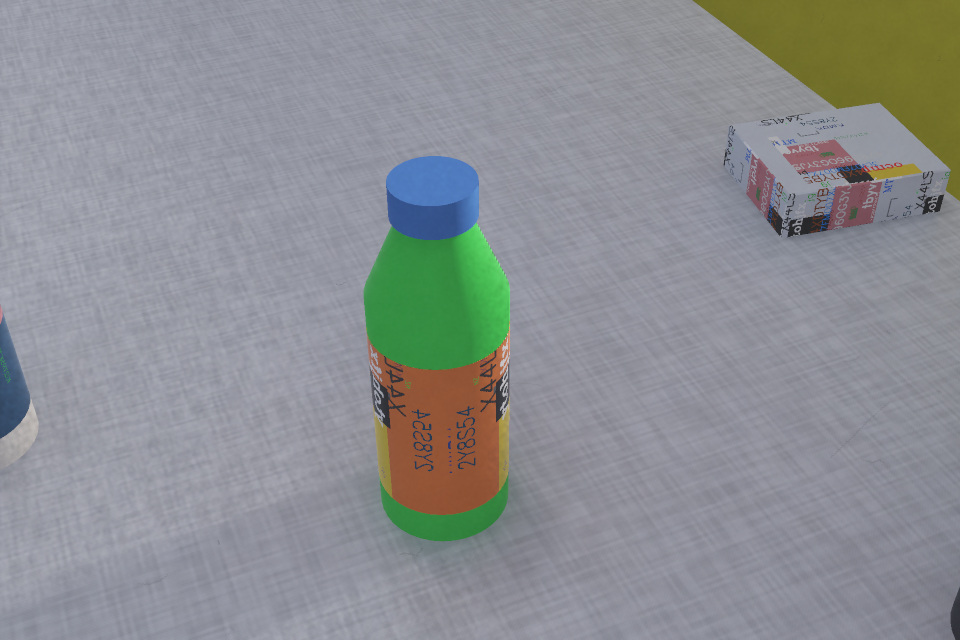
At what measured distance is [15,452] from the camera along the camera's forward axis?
500 mm

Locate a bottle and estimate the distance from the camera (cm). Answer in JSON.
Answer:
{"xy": [439, 355], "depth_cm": 40.7}

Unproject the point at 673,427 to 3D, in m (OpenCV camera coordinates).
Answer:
(0.081, 0.045, 0.513)

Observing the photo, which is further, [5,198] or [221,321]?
[5,198]

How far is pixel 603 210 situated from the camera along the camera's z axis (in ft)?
2.100

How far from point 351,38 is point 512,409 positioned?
14.50 inches

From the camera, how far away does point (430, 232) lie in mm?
388

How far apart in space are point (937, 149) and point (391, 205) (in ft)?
2.423

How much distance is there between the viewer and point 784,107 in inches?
28.46

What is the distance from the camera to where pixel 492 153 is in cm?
68.5

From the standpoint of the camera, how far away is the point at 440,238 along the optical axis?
0.390 meters

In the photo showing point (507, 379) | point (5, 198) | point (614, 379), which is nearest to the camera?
point (507, 379)

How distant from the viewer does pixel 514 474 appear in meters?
0.493

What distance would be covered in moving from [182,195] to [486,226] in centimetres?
16.6

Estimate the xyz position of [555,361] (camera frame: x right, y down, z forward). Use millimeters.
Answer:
(34, 19, 547)

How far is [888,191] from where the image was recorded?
0.617 meters

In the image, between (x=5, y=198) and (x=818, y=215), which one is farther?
(x=5, y=198)

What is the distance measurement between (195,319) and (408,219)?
0.218 metres
